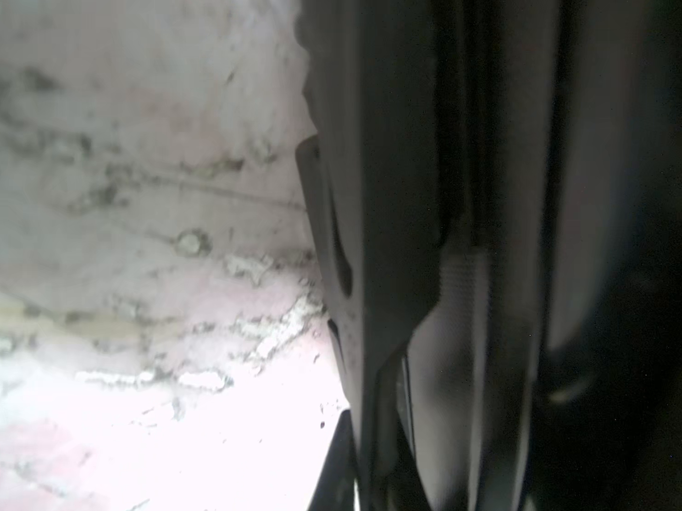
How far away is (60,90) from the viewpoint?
0.260ft

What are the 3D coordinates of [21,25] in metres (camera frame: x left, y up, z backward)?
(0.068, 0.047, -0.073)

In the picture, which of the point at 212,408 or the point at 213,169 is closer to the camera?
the point at 213,169

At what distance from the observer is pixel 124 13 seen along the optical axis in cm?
8.0

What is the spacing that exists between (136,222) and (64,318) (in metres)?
0.031

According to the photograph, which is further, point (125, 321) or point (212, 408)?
point (212, 408)

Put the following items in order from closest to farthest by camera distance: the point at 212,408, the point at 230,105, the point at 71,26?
the point at 71,26 → the point at 230,105 → the point at 212,408

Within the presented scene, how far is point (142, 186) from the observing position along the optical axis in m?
0.093

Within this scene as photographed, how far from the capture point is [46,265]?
0.088 meters

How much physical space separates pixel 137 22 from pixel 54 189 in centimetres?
4.4

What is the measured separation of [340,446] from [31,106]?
0.105m

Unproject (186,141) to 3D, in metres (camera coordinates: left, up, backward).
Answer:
(0.045, 0.031, -0.095)

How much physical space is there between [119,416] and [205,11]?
12.0 cm

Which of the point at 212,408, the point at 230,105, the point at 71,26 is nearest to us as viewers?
the point at 71,26

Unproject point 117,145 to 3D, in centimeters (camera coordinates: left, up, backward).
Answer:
(5.9, 2.7, -8.8)

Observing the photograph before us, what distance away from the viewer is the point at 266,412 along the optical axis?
0.467 ft

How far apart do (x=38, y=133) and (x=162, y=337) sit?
6.1 centimetres

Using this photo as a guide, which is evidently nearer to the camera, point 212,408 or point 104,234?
point 104,234

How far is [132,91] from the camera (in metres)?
0.086

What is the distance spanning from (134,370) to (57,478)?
0.037 metres

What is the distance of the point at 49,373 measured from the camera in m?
0.096

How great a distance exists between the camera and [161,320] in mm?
107

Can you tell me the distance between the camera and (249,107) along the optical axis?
10.1cm
